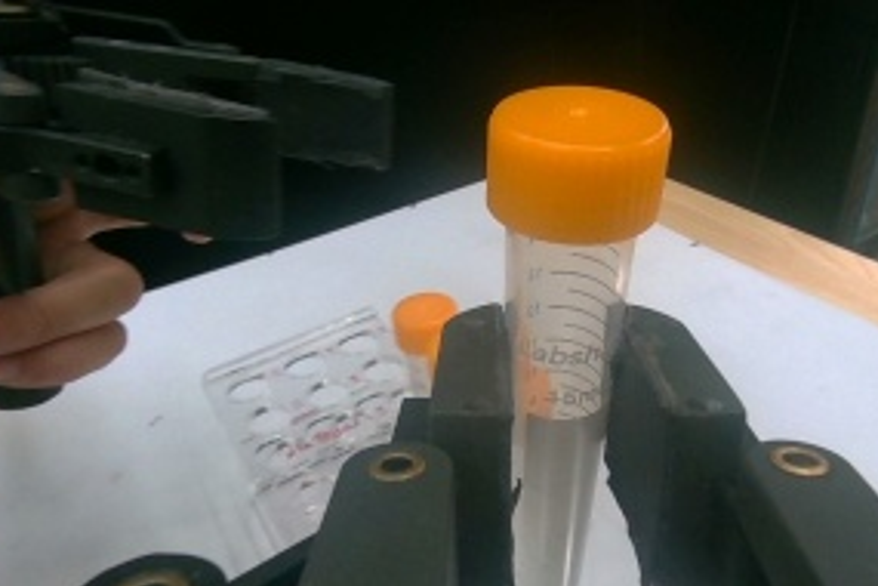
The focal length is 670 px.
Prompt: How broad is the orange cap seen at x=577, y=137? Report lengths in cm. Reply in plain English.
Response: Roughly 1.8 cm.

